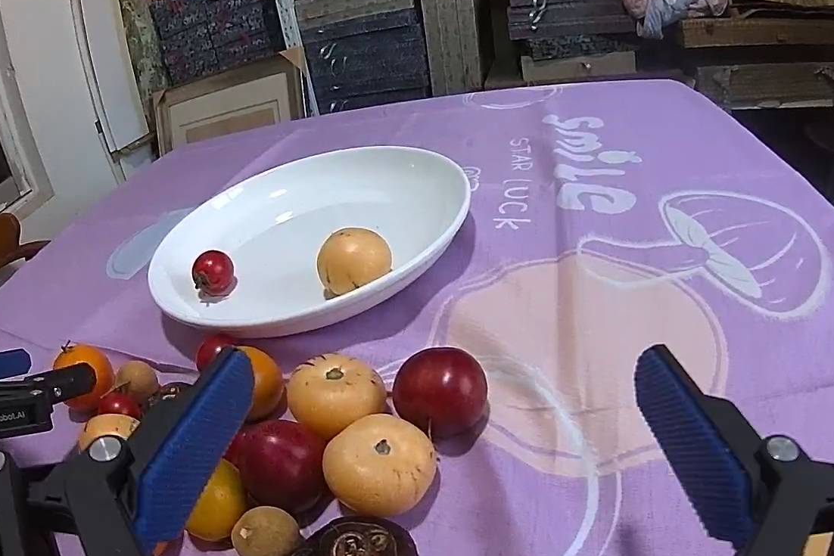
Question: In a mirror-image copy of this photo, is the mandarin at (100, 358) to the right or left of the red plum? Format: JSON
Answer: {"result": "right"}

Question: If the arm was aimed at the pale yellow fruit at (353, 260) but stopped at the mandarin at (100, 358), on which side of its target did it miss, left or right? Format: JSON
Answer: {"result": "left"}

Question: Suppose someone stood far beyond both objects, looking straight back toward the camera. Which would be nearer to them, the pale yellow fruit at (353, 260) or the red plum? Format: JSON
Answer: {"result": "the pale yellow fruit"}

Question: If this photo were rotated 360 degrees, which side would the cherry tomato at (213, 271) be on, left or right? Format: JSON
Answer: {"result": "left"}

Question: If a robot asked for the item further right, in the camera's view, chose wrongly, which did it take, the red plum or the cherry tomato at (213, 271)? Format: JSON
Answer: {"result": "the cherry tomato"}

